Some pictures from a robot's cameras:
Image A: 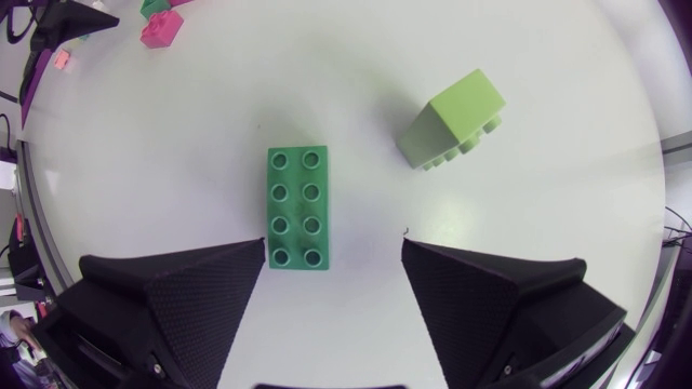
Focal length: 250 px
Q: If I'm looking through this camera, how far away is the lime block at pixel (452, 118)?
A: It's roughly 3 inches from the lens.
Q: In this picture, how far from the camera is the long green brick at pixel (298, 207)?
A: Maybe 5 inches.
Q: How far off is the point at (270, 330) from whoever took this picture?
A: Maybe 5 inches.
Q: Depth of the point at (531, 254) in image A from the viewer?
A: It's about 5 inches away.
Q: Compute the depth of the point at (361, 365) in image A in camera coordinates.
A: Estimated at 5 inches.
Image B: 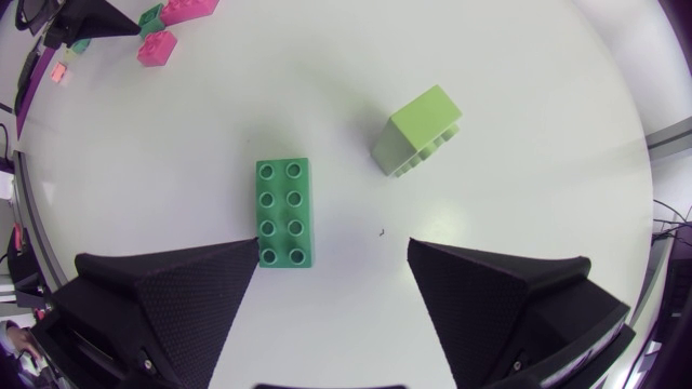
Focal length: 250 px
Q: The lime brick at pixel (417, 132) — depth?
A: It's 4 inches away.
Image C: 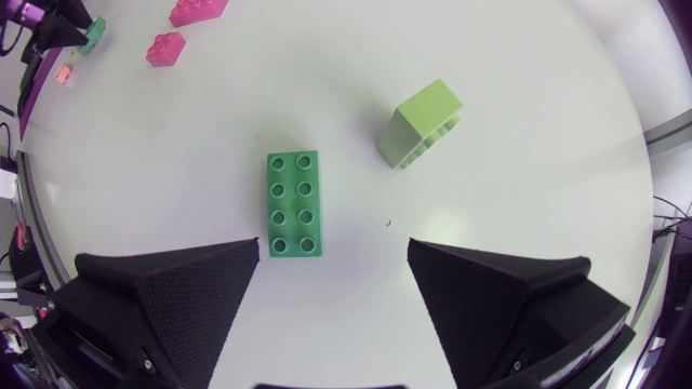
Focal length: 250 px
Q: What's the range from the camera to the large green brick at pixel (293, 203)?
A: It's 6 inches away.
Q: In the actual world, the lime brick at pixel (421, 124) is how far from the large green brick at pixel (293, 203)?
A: 3 inches or so.
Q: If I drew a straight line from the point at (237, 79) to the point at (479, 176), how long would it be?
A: Around 8 inches.
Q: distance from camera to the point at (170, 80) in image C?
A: I'd estimate 7 inches.
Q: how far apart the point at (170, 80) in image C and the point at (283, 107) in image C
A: Around 5 inches, point to point.
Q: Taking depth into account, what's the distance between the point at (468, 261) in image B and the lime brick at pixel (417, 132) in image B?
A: ~2 inches
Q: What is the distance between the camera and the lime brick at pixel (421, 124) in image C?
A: It's about 4 inches away.
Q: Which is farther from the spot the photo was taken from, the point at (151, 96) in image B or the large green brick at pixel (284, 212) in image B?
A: That would be the point at (151, 96) in image B.
